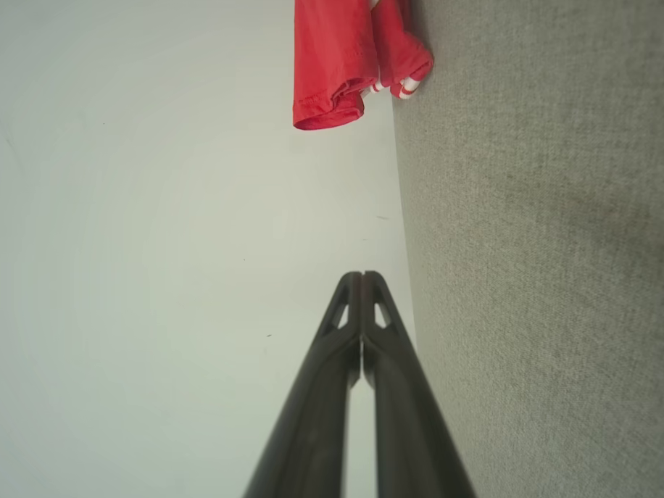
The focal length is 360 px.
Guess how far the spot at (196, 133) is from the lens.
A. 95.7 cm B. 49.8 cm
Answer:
B.
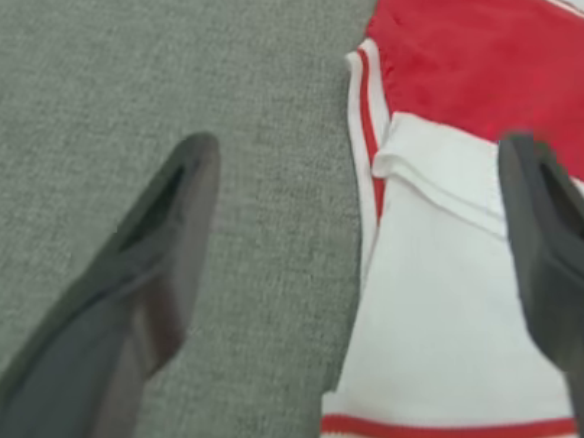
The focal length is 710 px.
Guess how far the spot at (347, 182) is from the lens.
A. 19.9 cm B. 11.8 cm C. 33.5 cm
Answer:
A.
